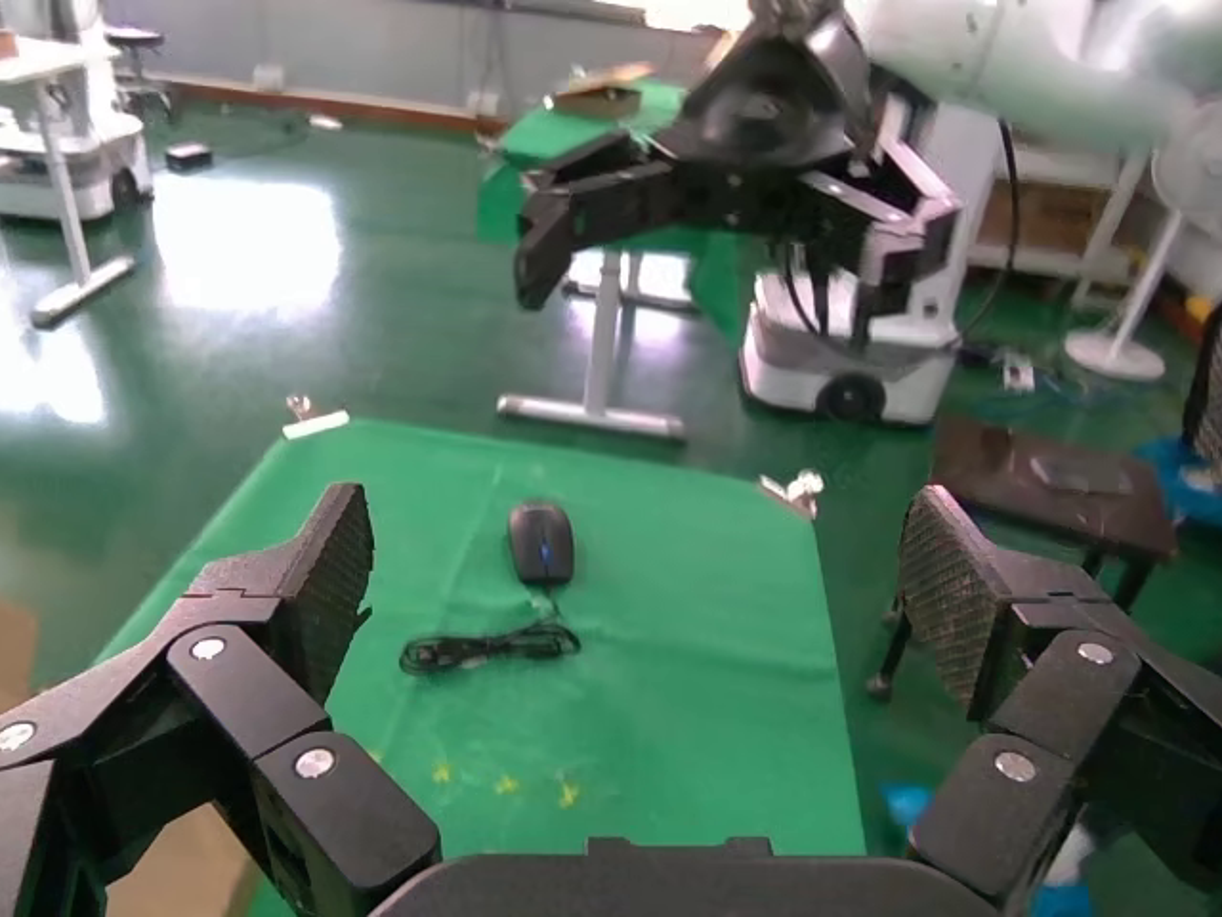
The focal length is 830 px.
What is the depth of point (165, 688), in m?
0.104
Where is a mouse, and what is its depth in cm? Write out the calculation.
Location: (541, 526)
Edges: (510, 544), (573, 544)
Size in pixels = 573 − 510 = 63 px
Real size ≈ 4.4 cm
Distance = focal length × real size / size in pixels = 830 × 4.4 / 63 = 58.0 cm
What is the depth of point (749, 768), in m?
0.471
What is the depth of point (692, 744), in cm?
48.2
